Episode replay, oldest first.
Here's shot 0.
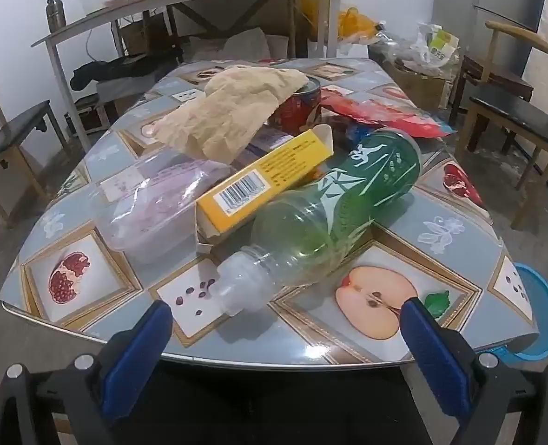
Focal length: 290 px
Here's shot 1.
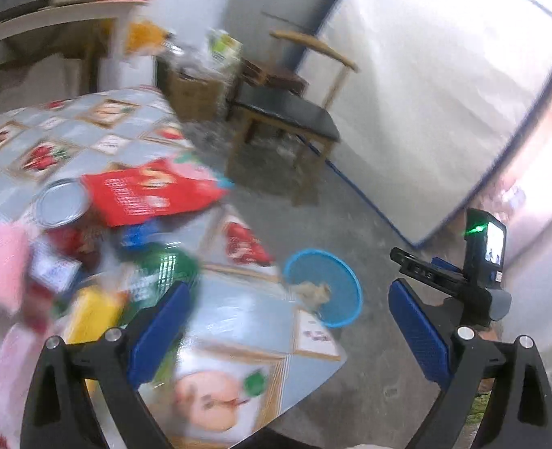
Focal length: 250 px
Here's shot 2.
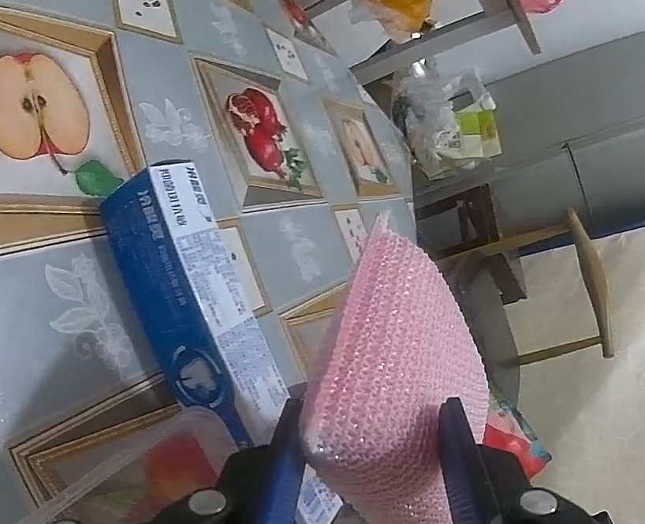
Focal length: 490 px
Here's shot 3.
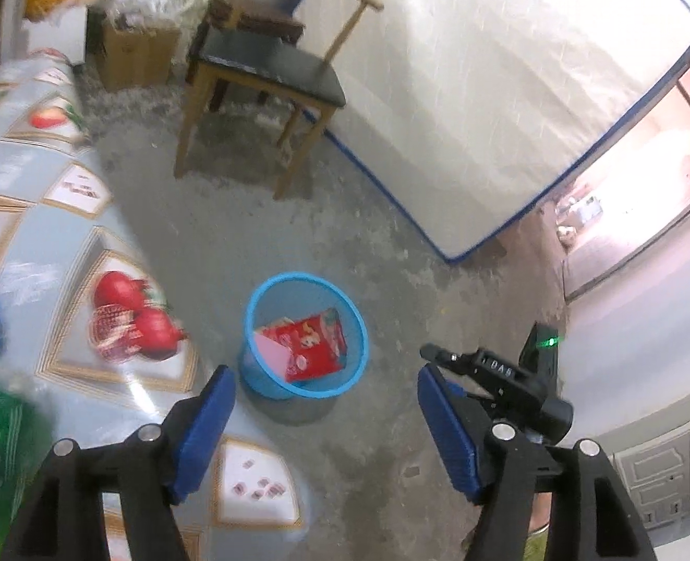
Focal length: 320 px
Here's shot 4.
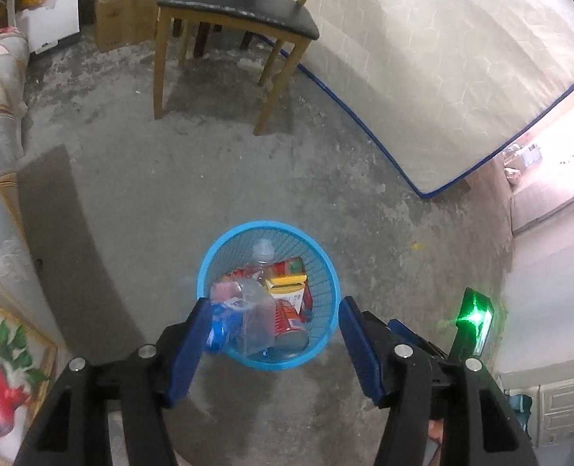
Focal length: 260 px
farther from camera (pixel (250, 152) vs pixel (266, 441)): Pixel (250, 152)
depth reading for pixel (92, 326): 41.9 cm
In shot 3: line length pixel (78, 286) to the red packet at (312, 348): 57.3 cm
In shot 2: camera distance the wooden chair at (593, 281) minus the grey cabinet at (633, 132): -30.6 cm
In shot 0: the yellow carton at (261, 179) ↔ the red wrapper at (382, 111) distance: 24.5 cm
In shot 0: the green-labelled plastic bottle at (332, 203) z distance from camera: 20.0 cm
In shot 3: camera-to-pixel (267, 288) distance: 58.8 cm
